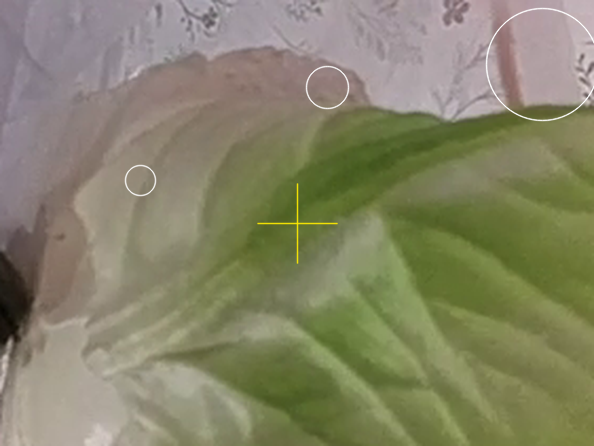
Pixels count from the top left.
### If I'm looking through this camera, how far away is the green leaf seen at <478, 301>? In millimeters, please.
67 millimetres

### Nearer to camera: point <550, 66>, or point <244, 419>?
Point <244, 419>

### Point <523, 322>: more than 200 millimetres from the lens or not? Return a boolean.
False

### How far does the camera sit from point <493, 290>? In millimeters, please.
67 millimetres

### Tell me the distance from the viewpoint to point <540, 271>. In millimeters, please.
68 millimetres

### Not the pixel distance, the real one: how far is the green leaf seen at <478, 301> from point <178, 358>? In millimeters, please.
30 millimetres

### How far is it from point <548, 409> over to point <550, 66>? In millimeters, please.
273 millimetres

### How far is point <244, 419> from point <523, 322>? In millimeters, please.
28 millimetres

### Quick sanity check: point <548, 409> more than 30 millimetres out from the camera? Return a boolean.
True

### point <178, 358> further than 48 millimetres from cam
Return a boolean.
True

